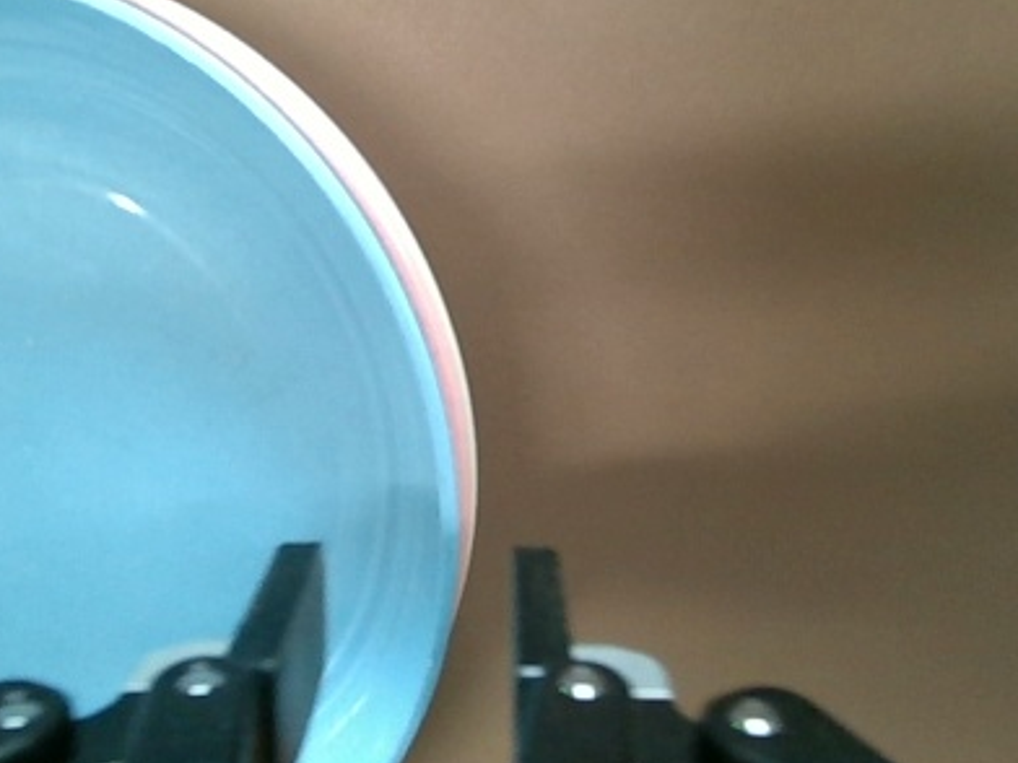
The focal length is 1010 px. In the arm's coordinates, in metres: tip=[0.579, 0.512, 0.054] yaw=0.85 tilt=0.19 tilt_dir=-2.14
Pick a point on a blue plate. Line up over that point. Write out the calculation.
Blue plate: pixel (16, 398)
Going straight down, the gripper lands at: (446, 555)
Error right in the picture: about -0.102 m
Error up in the picture: about 0.018 m
Picture right, in the arm's axes = (cos(yaw), sin(yaw)) = (cos(0.85), sin(0.85)) = (0.660, 0.751)
Picture up, in the arm's axes = (-sin(yaw), cos(yaw)) = (-0.751, 0.660)
Move = error right * picture right + error up * picture up = -0.102 * (0.660, 0.751) + 0.018 * (-0.751, 0.660) = (-0.081, -0.065) m
New position = tip + move = (0.579, 0.512) + (-0.081, -0.065) = (0.498, 0.447) m
Length of the move = sqrt((-0.081)^2 + (-0.065)^2) = 0.104 m
Lined up before moving (within 0.02 m)? 0.104 >= 0.02, so no
